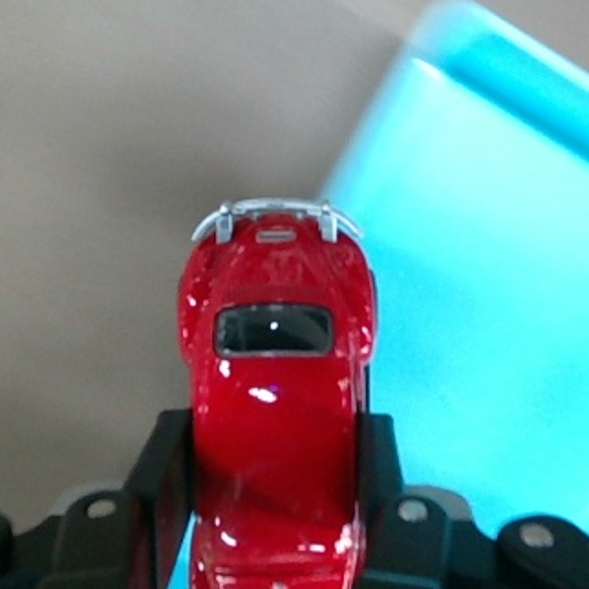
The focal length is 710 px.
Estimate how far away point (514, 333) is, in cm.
36.4
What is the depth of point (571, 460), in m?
0.38
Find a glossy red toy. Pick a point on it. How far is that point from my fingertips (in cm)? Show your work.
Where the fingertips would meet: at (279, 456), depth ≈ 16.4 cm
Glossy red toy: at (278, 282), depth ≈ 15.3 cm
Ahead = object depth - fingertip depth = 15.3 - 16.4 = -1.1 cm
Right of the fingertips ≈ 0.1 cm
Down from the fingertips ≈ -4.2 cm
Total distance = sqrt(ahead^2 + right^2 + down^2) = sqrt((-1.1)^2 + 0.1^2 + (-4.2)^2) = 4.3 cm
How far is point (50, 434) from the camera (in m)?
0.36
